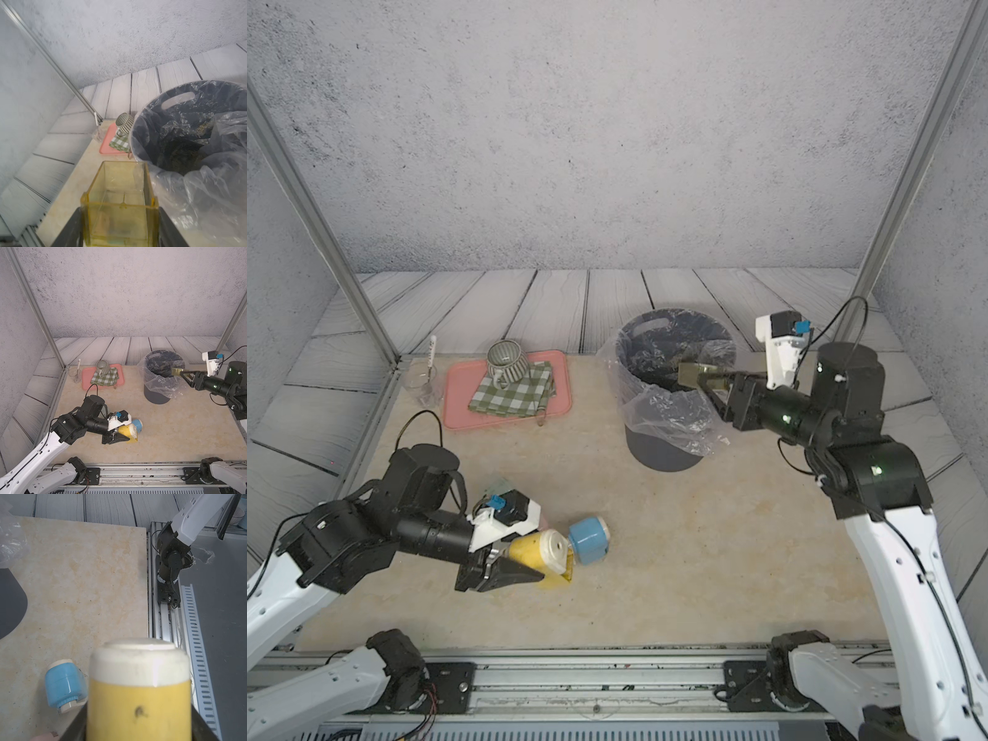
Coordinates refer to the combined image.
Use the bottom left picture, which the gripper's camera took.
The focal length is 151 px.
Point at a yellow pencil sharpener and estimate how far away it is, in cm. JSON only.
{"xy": [139, 693], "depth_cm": 5.5}
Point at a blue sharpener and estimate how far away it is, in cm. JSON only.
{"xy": [63, 682], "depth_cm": 25.8}
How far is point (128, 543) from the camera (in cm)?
58.3
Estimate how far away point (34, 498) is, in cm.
60.4
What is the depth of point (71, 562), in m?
0.51
